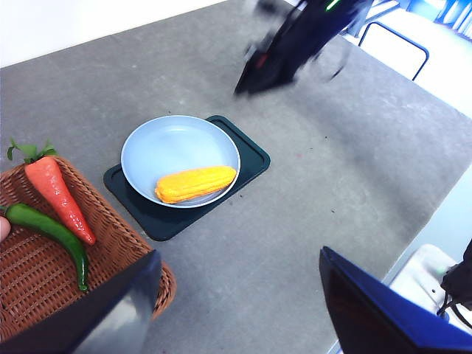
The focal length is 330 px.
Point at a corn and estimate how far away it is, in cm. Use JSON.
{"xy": [195, 184], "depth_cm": 54.4}
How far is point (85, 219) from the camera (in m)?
0.48
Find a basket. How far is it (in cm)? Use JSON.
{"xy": [22, 273], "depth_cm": 44.3}
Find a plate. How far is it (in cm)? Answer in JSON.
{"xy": [170, 147], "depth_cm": 62.9}
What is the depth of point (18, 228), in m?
0.48
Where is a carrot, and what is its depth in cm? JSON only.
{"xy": [60, 195], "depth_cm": 46.9}
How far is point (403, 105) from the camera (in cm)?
84.4
